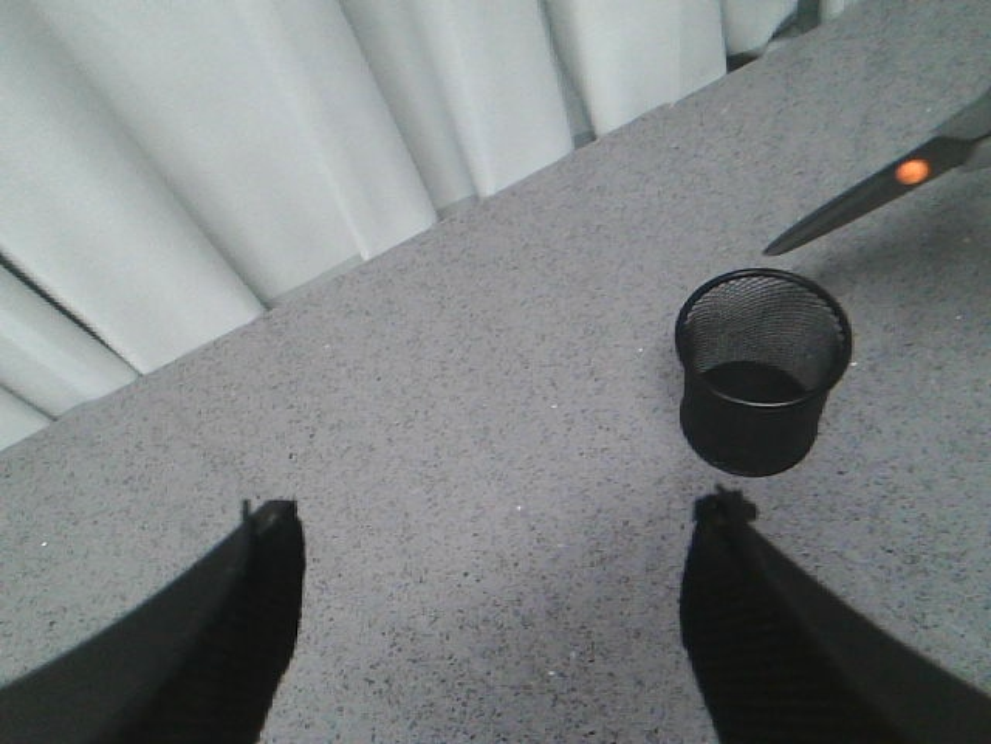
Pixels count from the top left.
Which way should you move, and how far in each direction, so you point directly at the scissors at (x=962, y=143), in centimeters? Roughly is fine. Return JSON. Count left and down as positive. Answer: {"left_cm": -19, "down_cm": -4}
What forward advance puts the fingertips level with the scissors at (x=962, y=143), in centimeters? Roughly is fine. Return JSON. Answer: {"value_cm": 22}
